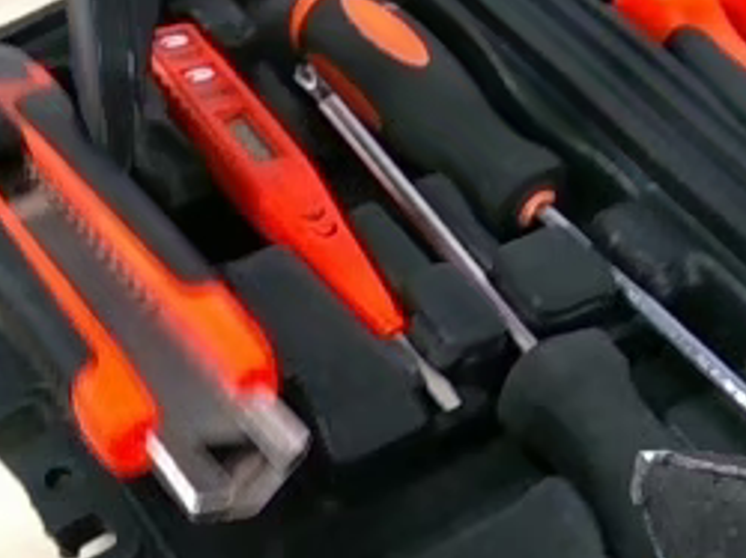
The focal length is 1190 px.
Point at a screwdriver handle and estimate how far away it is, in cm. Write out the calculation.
Location: (386, 67)
Edge pixels: (378, 137), (454, 61)
Size in the image = √((454 - 378)² + (137 - 61)²) = 107 px
Real size ≈ 2.2 cm
Depth = focal length × real size / size in the image = 1190 × 2.2 / 107 = 24.5 cm
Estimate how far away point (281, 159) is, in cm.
24.9
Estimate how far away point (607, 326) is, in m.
0.221
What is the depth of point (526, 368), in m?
0.208
